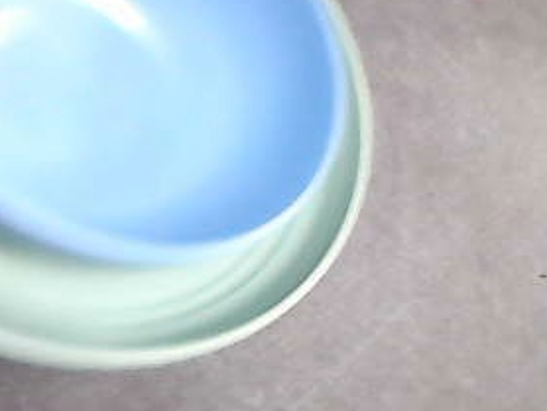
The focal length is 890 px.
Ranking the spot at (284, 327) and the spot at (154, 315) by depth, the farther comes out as the spot at (284, 327).
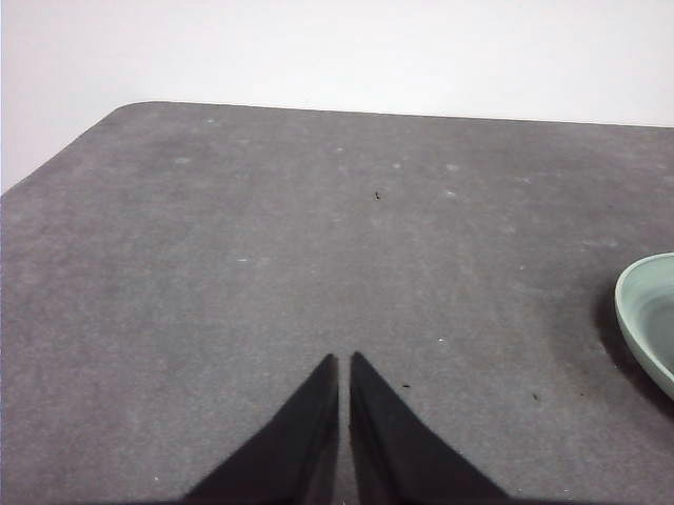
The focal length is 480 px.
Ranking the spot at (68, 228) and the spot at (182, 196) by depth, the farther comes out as the spot at (182, 196).
